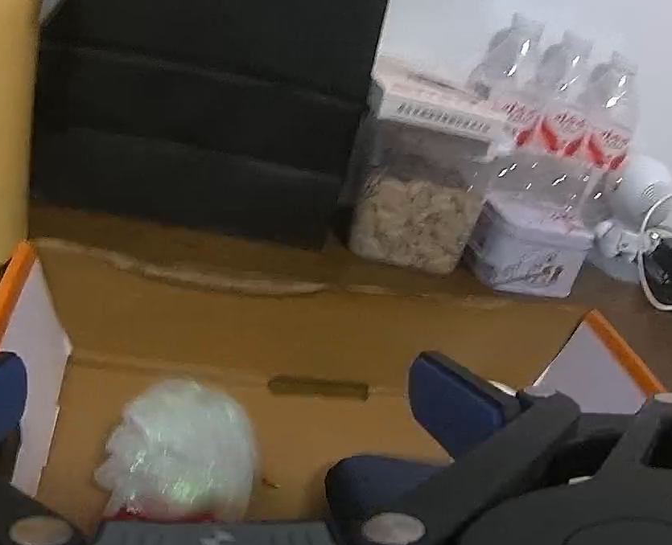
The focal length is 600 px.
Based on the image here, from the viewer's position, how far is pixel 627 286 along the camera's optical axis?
60.8 centimetres

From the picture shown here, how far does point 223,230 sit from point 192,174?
2.05 inches

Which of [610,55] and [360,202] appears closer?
[360,202]

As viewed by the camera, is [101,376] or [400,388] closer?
[101,376]

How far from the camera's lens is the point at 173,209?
45.3 cm

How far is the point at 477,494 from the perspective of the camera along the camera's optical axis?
7.4 centimetres

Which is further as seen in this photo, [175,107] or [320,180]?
[320,180]

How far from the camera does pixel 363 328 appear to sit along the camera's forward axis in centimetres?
32.2

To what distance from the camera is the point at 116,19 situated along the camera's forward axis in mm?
384

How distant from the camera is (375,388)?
13.60 inches

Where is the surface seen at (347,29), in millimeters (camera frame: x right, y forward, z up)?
(12, 406, 172)

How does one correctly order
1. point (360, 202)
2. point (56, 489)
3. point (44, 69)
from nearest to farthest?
point (56, 489), point (44, 69), point (360, 202)

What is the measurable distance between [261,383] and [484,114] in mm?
242

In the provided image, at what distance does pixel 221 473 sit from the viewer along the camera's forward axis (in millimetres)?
206

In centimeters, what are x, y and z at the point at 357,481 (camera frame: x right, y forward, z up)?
(1.2, 24.2, -8.8)

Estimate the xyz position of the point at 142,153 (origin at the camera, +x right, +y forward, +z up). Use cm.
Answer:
(-14.4, 42.8, 8.9)

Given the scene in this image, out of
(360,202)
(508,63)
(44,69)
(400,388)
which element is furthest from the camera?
(508,63)

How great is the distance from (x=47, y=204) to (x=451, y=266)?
334mm

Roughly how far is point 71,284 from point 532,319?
259mm

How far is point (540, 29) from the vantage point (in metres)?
0.509

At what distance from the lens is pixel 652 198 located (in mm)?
579

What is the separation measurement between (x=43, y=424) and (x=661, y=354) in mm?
498
